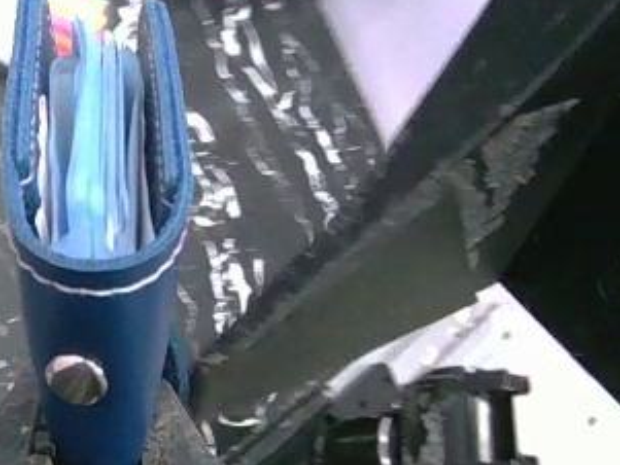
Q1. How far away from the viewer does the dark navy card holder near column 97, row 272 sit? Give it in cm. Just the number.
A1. 8.5

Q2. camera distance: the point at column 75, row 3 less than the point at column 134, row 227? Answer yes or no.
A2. No

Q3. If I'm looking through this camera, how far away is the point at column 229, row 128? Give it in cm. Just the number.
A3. 64.2

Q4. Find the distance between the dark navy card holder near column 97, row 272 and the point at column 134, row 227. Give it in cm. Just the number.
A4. 1.1

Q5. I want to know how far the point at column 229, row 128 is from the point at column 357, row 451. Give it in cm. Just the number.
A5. 23.9

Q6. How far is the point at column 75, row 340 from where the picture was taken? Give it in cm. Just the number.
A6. 9.1

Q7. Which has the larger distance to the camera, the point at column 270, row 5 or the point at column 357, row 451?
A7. point at column 270, row 5

